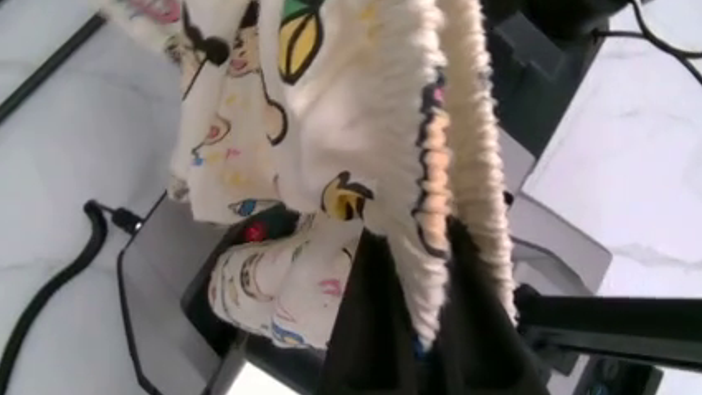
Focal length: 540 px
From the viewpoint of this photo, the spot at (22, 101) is ninety centimetres away.
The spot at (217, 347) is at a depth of sixty-four centimetres.
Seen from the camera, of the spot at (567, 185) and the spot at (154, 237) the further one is the spot at (567, 185).
